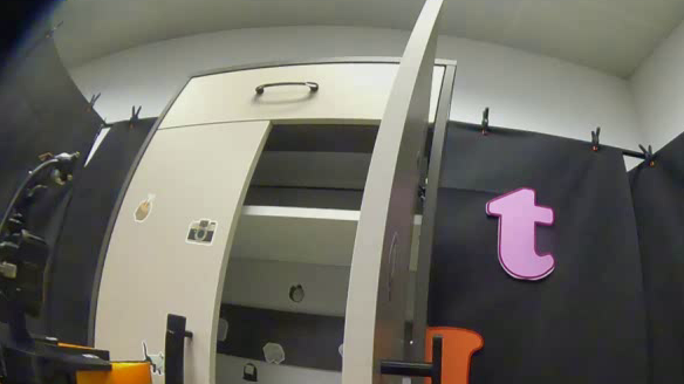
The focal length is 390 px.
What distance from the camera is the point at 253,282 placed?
677mm

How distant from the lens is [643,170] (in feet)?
2.56

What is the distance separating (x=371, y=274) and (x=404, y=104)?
0.348ft

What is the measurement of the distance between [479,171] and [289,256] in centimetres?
51.1

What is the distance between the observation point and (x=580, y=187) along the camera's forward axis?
786 millimetres

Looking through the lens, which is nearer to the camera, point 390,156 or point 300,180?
point 390,156

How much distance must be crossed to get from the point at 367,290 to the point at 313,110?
335mm

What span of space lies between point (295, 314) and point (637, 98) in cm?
199.0

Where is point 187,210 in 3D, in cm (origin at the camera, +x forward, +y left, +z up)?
(40.5, 18.1, -1.3)

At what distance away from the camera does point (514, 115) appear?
5.132 feet

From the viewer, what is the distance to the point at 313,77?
48.4cm

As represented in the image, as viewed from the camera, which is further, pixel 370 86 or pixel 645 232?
pixel 645 232

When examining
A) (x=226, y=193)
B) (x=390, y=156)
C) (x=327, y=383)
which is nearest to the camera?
(x=390, y=156)

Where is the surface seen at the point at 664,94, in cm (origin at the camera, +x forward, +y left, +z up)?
(122.8, -140.0, 63.5)

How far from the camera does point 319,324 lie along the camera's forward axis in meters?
0.62

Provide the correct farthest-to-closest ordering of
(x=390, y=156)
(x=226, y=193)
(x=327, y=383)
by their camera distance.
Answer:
(x=327, y=383) > (x=226, y=193) > (x=390, y=156)

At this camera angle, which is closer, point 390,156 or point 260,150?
point 390,156

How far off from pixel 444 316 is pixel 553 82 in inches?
64.25

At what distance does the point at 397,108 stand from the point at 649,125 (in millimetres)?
1798

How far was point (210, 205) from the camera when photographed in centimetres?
40.0

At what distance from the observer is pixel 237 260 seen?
70.1cm

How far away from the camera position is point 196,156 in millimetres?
450

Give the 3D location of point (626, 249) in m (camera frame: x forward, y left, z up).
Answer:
(0.660, -0.639, -0.134)
